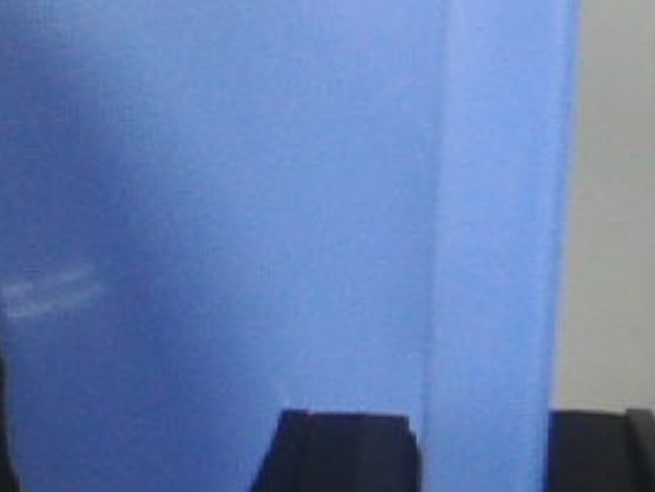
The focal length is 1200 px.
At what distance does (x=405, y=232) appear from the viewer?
159mm

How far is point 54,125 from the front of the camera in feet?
0.571

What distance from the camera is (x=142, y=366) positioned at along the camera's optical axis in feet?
0.593

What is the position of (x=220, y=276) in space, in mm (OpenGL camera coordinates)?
(-14, -4, -163)

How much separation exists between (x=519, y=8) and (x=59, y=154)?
8.4cm

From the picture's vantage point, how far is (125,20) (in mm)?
159

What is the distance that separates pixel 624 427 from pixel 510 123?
1.19 inches

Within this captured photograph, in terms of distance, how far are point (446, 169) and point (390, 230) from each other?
4.1cm

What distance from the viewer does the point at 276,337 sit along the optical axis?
0.536ft

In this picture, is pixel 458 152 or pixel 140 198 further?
pixel 140 198

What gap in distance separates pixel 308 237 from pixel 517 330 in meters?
0.052

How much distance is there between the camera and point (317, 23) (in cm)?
15.1

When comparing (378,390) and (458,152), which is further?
(378,390)

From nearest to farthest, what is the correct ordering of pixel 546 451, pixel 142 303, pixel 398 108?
1. pixel 546 451
2. pixel 398 108
3. pixel 142 303

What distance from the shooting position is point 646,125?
104.5cm

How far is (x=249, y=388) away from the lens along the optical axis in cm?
17.2

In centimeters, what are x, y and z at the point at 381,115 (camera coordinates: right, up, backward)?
(0.7, 1.7, -15.3)

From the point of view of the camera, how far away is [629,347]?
1154 mm

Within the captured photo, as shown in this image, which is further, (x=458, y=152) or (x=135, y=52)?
(x=135, y=52)

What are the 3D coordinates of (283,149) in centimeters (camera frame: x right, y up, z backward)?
(-0.6, 1.2, -15.4)

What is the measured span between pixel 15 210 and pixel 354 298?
0.195 feet

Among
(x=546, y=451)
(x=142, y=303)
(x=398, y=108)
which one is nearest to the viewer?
(x=546, y=451)

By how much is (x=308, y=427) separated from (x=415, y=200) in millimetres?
51
